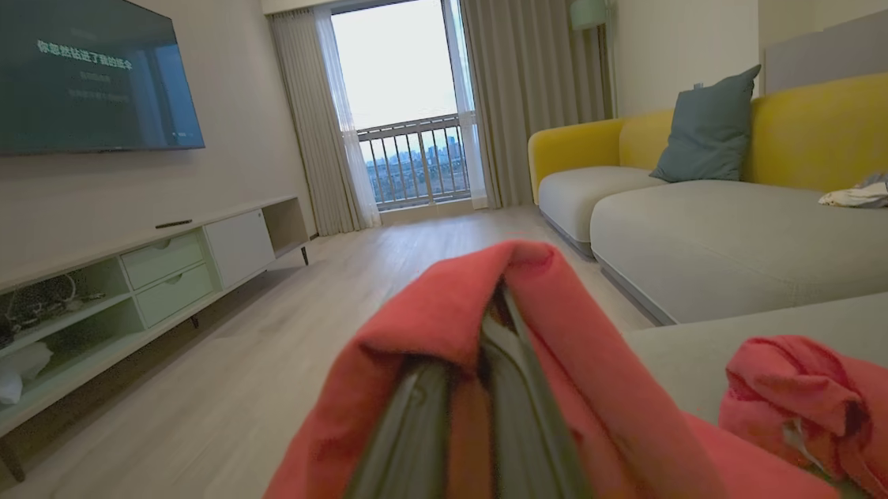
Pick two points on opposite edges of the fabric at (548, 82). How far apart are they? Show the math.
Actual size ≈ 119.7 cm
Edges: (475, 93), (607, 75)
Apparent size = √((607 − 475)² + (93 − 75)²) = 133 px
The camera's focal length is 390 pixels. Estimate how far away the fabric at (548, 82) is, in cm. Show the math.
Depth = focal length × actual size ÷ apparent size = 390 × 119.7 ÷ 133 = 351.0 cm
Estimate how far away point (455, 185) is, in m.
3.86
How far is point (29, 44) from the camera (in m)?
1.32
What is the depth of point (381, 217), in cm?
381.6
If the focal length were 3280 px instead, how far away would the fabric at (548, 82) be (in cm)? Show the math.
Depth = focal length × actual size ÷ apparent size = 3280 × 119.7 ÷ 133 = 2952.0 cm
